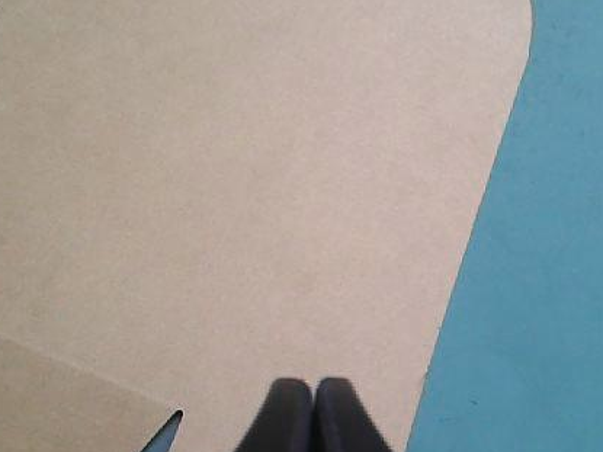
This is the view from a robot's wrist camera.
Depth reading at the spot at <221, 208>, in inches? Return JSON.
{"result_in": 14.2}
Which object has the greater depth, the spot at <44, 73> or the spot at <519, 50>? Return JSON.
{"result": "spot at <519, 50>"}
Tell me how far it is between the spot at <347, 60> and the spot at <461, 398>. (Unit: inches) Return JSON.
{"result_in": 7.8}
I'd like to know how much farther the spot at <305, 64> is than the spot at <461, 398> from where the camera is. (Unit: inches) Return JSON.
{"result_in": 2.6}
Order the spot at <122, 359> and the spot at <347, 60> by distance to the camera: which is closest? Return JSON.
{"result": "spot at <122, 359>"}
